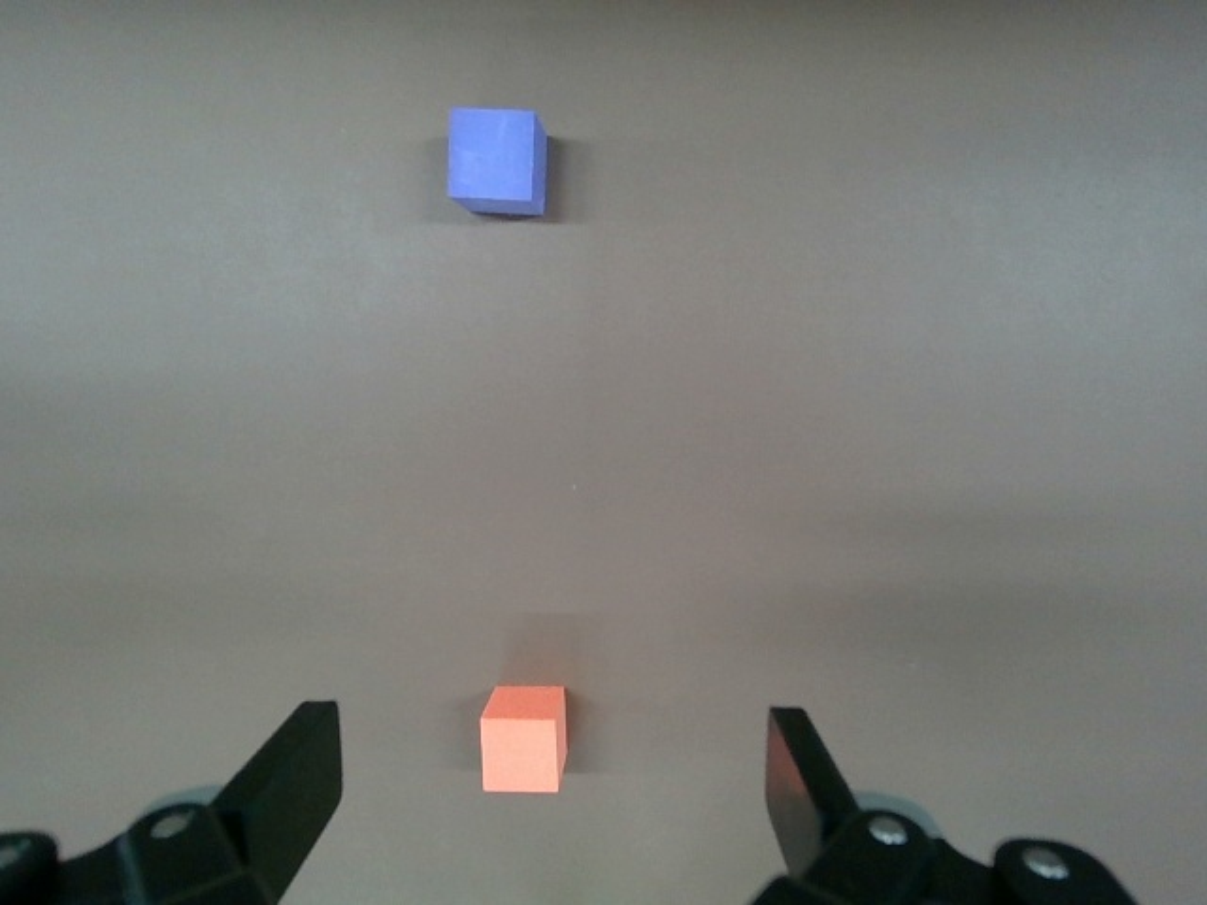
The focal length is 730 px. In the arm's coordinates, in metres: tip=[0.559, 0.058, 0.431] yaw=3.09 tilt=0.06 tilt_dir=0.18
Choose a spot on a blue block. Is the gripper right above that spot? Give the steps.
Blue block: at (496, 146)
Where the gripper would land: (623, 458)
Offset right in the image ≈ -0.084 m
Offset up in the image ≈ 0.229 m
Image right, in the arm's axes = (cos(yaw), sin(yaw)) = (cos(3.09), sin(3.09)) = (-0.999, 0.052)
Image up, in the arm's axes = (-sin(yaw), cos(yaw)) = (-0.052, -0.999)
Move = offset right × image right + offset up × image up = -0.084 × (-0.999, 0.052) + 0.229 × (-0.052, -0.999) = (0.072, -0.233) m
Target = tip + move = (0.559, 0.058) + (0.072, -0.233) = (0.631, -0.175) m
Length of the move = √(0.072² + (-0.233)²) = 0.244 m
Lined up (within 0.02 m)? 0.244 ≥ 0.02, so no
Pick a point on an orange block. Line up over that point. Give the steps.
Orange block: at (525, 715)
Where the gripper would land: (623, 458)
Offset right in the image ≈ -0.080 m
Offset up in the image ≈ -0.201 m
Image right, in the arm's axes = (cos(yaw), sin(yaw)) = (cos(3.09), sin(3.09)) = (-0.999, 0.052)
Image up, in the arm's axes = (-sin(yaw), cos(yaw)) = (-0.052, -0.999)
Move = offset right × image right + offset up × image up = -0.080 × (-0.999, 0.052) + (-0.201) × (-0.052, -0.999) = (0.090, 0.197) m
Target = tip + move = (0.559, 0.058) + (0.090, 0.197) = (0.649, 0.255) m
Length of the move = √(0.090² + 0.197²) = 0.217 m
Lined up before the move (within 0.02 m)? 0.217 ≥ 0.02, so no
